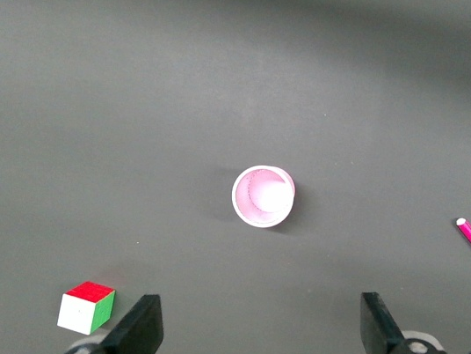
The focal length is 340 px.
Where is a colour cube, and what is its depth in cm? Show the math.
Pixel: (86, 306)
Edges: (62, 301), (111, 314)
Size in the image = √((111 − 62)² + (314 − 301)²) = 51 px
Real size ≈ 8.5 cm
Distance = focal length × real size ÷ size in the image = 340 × 8.5 ÷ 51 = 56.7 cm
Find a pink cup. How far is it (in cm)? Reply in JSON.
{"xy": [263, 196], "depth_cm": 57.3}
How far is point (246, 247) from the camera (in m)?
0.594
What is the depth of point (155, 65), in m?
0.584
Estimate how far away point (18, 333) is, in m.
0.649
